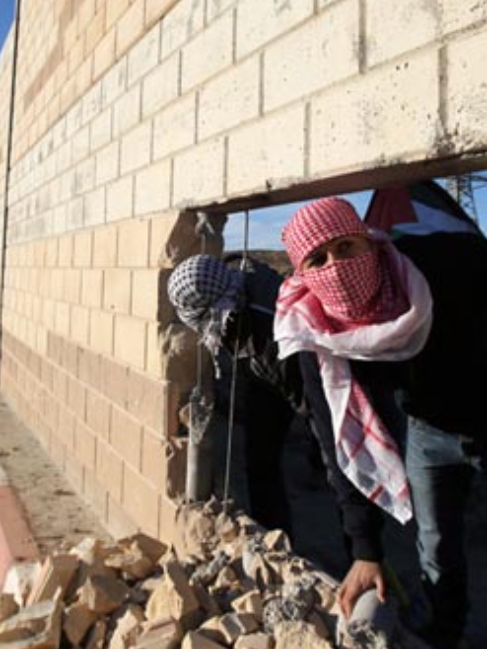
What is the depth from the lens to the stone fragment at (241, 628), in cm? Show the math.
Edges: (223, 632), (254, 616)
Physical span across the line of sight ~ 10.6 cm
Apparent span = sqrt((254 - 223)**2 + (632 - 616)**2) = 35 px
Focal length ~ 590 px
Depth = focal length * physical span / apparent span = 590 * 10.6 / 35 = 178.7 cm
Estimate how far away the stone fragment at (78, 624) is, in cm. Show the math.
Edges: (89, 607), (66, 642)
Physical span across the line of sight ~ 15.2 cm
Apparent span = sqrt((89 - 66)**2 + (642 - 607)**2) = 42 px
Depth = focal length * physical span / apparent span = 590 * 15.2 / 42 = 213.5 cm
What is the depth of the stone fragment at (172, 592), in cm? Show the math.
Edges: (173, 557), (173, 620)
Physical span across the line of sight ~ 21.3 cm
Apparent span = 620 - 557 = 63 px
Depth = focal length * physical span / apparent span = 590 * 21.3 / 63 = 199.5 cm
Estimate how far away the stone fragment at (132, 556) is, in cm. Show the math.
Edges: (106, 551), (167, 551)
Physical span across the line of sight ~ 26.2 cm
Apparent span = 167 - 106 = 61 px
Depth = focal length * physical span / apparent span = 590 * 26.2 / 61 = 253.4 cm
